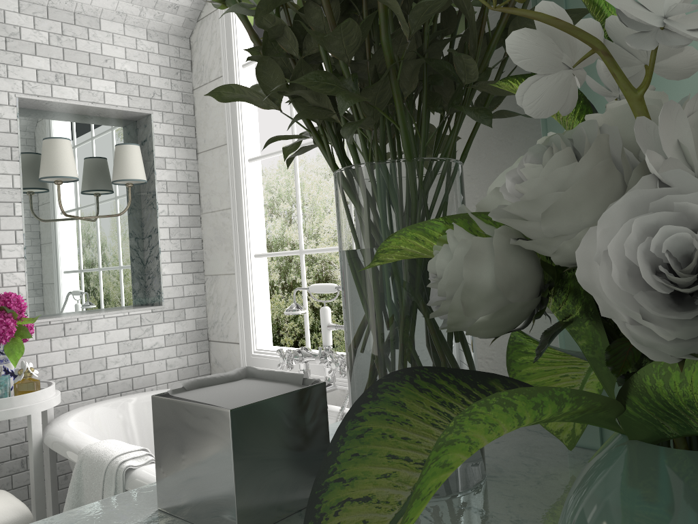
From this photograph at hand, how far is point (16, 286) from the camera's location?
2.88 meters

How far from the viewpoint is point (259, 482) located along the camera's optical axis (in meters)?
0.50

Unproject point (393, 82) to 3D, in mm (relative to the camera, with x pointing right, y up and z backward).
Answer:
(37, 129, -506)

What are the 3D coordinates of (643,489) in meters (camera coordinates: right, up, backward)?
(0.17, -0.14, -0.34)

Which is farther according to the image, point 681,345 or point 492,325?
point 492,325

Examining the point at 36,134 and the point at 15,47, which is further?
the point at 36,134

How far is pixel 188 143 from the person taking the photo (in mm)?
3577

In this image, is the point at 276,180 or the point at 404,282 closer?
the point at 404,282

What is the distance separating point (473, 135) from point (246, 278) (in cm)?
278

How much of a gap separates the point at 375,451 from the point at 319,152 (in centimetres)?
1024

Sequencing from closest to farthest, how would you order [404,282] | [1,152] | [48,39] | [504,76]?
[404,282] → [504,76] → [1,152] → [48,39]

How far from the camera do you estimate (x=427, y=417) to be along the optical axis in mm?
361

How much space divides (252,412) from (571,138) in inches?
12.9

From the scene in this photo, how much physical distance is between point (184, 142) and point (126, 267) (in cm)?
80

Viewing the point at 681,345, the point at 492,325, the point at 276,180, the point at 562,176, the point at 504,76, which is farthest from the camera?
the point at 276,180

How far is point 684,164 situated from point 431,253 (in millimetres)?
181

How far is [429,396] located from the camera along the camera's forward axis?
0.37 metres

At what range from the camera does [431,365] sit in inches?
21.3

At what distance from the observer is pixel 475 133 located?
0.60 m

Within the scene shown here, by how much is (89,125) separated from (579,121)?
134 inches

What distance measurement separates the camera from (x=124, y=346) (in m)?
3.22

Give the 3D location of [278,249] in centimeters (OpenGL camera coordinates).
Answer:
(-132, -24, -1134)

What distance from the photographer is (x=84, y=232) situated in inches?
130
